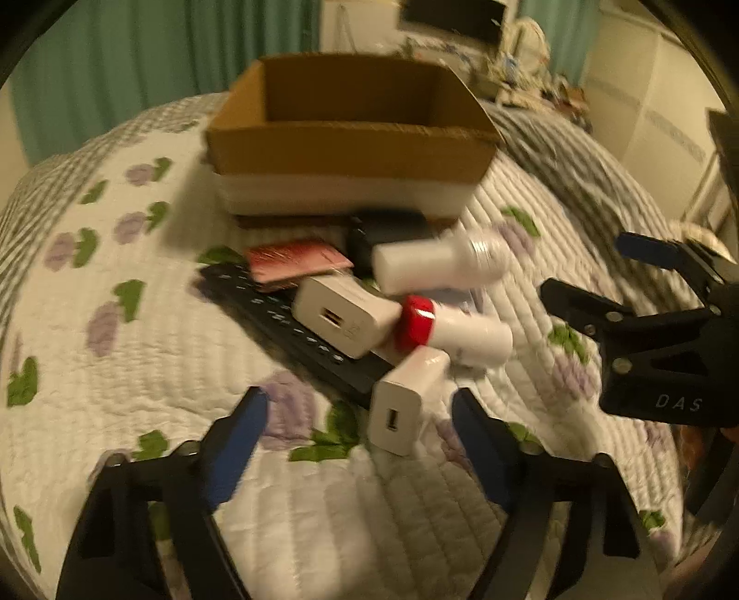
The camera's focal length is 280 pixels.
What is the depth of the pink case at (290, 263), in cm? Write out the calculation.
Actual size ~ 6.7 cm
Edges: (249, 271), (343, 254)
Size in the image = sqrt((343 - 249)**2 + (271 - 254)**2) = 96 px
Distance = focal length * actual size / size in the image = 280 * 6.7 / 96 = 19.5 cm
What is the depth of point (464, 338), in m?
0.164
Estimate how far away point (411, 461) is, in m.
0.132
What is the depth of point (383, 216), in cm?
21.3
